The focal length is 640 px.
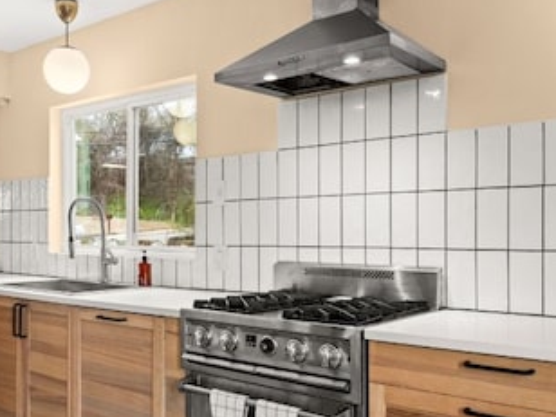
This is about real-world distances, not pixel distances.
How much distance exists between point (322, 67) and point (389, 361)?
103 cm

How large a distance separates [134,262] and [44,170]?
100 cm

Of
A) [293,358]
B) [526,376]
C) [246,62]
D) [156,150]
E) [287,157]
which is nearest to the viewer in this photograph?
[526,376]

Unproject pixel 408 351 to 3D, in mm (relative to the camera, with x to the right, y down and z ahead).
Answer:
(361, 399, 1822)

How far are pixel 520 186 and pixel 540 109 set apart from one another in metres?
0.26

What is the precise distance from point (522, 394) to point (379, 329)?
0.42m

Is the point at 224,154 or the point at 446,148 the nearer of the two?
the point at 446,148

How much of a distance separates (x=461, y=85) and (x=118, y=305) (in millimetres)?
1538

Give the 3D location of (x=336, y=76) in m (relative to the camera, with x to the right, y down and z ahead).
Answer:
(0.21, -0.49, 2.47)

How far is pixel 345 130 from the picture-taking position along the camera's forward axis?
8.67ft

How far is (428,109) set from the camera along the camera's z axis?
7.98 feet

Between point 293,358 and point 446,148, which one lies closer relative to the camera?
point 293,358

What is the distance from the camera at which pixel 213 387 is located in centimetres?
223

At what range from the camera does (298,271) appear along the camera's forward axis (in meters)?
2.72

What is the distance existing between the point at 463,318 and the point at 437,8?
1119 mm

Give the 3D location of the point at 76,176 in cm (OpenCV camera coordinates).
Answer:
(-127, -20, 397)

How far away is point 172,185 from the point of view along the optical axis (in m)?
3.41

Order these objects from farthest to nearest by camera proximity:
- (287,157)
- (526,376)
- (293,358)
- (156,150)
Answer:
(156,150) > (287,157) > (293,358) > (526,376)

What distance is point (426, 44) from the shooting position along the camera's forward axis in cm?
244

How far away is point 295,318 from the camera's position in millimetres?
2056

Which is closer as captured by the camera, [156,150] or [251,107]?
[251,107]

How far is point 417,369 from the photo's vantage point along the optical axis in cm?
181

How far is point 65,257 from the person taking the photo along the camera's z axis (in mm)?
3823
